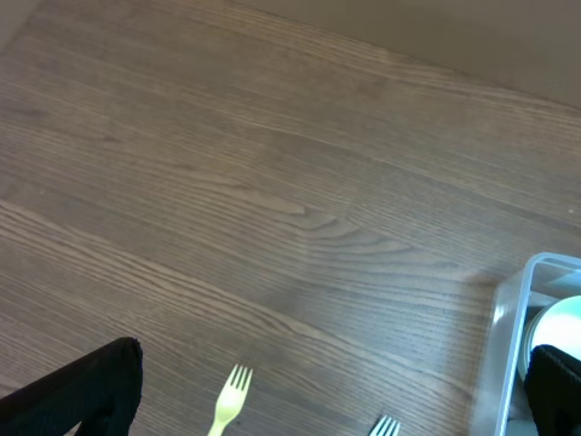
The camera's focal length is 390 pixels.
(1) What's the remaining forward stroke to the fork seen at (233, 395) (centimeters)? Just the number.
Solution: 20.7
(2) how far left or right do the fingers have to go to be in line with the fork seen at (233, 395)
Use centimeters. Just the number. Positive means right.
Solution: -10.7
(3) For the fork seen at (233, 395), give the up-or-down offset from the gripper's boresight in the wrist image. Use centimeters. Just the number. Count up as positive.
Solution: -26.3
